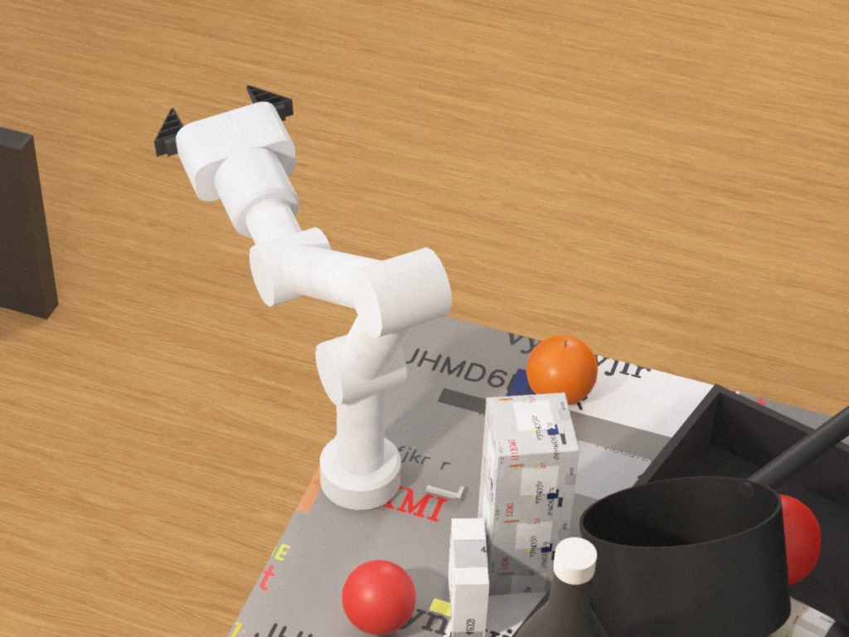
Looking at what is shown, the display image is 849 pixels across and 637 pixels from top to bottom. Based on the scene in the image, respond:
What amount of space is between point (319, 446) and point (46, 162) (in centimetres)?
88.0

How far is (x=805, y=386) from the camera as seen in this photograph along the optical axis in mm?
2906

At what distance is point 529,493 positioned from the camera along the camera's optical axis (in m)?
1.554

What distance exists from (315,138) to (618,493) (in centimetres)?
189.3

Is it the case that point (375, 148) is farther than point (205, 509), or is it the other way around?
point (375, 148)

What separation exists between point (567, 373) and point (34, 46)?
208.1 cm

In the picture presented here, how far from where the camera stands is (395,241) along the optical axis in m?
3.144

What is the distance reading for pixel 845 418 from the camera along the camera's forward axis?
1605 millimetres

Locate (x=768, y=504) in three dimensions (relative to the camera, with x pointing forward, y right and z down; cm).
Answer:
(152.3, 29.4, 15.9)

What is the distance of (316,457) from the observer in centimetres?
276.0

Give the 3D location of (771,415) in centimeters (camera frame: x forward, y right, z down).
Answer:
(172.2, 33.5, 9.3)

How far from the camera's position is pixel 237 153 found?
5.690 ft

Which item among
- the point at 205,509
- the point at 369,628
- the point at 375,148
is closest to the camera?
the point at 369,628

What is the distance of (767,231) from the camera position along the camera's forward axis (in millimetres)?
3192

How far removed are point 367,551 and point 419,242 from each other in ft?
4.943

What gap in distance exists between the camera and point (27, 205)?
280.1 centimetres

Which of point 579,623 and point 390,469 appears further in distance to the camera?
point 390,469
